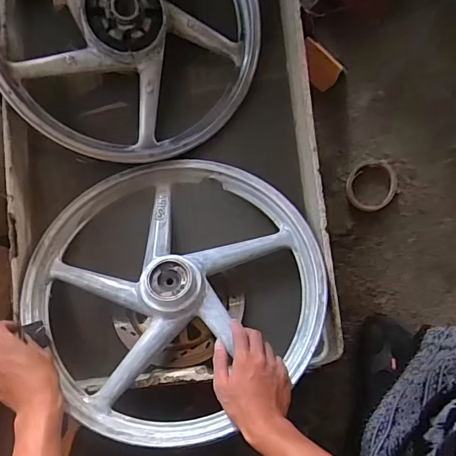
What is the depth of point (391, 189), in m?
0.716
